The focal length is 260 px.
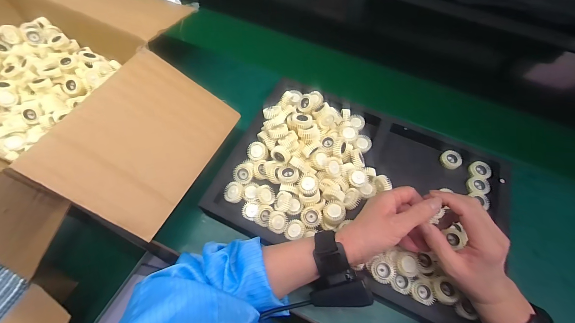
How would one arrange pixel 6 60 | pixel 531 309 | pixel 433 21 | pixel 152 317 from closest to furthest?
pixel 152 317 → pixel 531 309 → pixel 6 60 → pixel 433 21

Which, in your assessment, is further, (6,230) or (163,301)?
(6,230)

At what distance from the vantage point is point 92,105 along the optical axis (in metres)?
0.34

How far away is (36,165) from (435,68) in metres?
1.30

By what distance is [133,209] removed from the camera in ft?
1.07

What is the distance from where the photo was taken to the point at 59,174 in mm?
297

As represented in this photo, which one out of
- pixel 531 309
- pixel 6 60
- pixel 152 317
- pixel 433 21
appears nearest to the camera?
pixel 152 317

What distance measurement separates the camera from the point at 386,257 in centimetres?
34.8

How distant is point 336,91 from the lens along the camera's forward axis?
2.500ft

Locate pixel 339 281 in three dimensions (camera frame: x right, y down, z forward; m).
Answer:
(0.061, 0.142, 0.301)

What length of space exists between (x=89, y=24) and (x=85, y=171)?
40.2cm

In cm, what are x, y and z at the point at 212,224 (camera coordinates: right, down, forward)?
(-11.5, 9.7, 39.3)

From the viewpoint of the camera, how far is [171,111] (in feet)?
1.21

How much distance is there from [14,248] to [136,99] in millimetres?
392

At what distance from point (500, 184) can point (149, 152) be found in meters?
0.51

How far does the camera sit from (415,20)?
3.577 feet

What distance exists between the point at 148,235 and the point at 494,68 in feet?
3.44

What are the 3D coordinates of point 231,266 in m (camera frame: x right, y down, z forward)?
(-0.066, 0.124, 0.302)

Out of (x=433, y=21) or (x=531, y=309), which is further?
(x=433, y=21)

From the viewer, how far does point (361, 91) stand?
0.71 m

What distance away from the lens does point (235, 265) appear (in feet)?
0.99

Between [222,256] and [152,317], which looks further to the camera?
[222,256]

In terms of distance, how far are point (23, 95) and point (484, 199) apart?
751 mm
